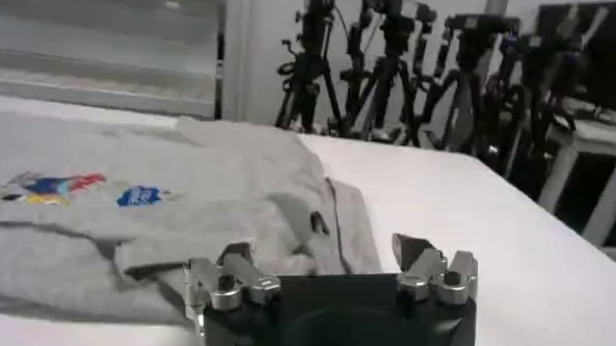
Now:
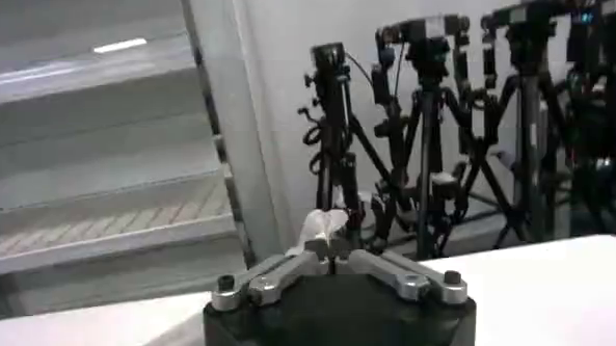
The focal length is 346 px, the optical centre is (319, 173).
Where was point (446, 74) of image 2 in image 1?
[406, 49]
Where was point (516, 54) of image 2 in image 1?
[461, 53]
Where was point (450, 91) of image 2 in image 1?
[405, 65]
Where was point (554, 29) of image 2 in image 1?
[493, 43]
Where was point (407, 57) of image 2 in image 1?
[381, 27]
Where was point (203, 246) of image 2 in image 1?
hidden
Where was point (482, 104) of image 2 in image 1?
[427, 87]
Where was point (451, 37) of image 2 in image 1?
[419, 23]
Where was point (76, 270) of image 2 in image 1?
hidden
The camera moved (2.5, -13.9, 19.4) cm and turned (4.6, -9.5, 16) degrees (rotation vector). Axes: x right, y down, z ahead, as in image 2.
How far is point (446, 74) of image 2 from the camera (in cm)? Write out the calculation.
Match in image 1: (406, 49)
Lens distortion: small
Without the rotation = (406, 49) rotated by (-4.6, 9.5, -16) degrees = (430, 47)
Disparity in y = 47 - 74 = -27 px
Pixels from centre = 47 - 173 = -126 px
Depth = (focal length · move down - pixels from centre · move ahead) / disparity = (346 · (-13.9) - (-126) · 19.4) / (-27) = (-4809.4 - (-2444.4)) / (-27) = -2365 / (-27) = 87.6 cm
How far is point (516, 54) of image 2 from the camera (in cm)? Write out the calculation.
Match in image 1: (461, 53)
Lens distortion: small
Without the rotation = (461, 53) rotated by (-4.6, 9.5, -16) degrees = (489, 31)
Disparity in x = 489 - 516 = -27 px
Pixels from centre = 489 - 319 = 170 px
Depth = (focal length · move right - pixels from centre · move ahead) / disparity = (346 · 2.5 - 170 · 19.4) / (-27) = (865 - 3298) / (-27) = -2433 / (-27) = 90.1 cm
